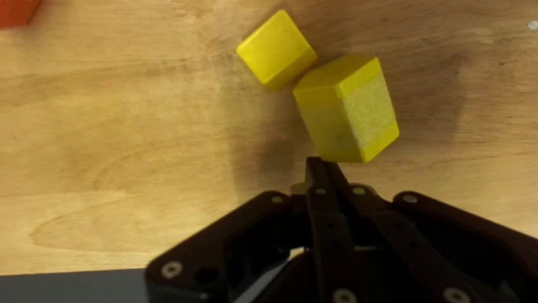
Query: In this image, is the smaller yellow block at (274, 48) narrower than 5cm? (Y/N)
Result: Y
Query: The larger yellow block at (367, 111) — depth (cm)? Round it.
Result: I'd estimate 13cm.
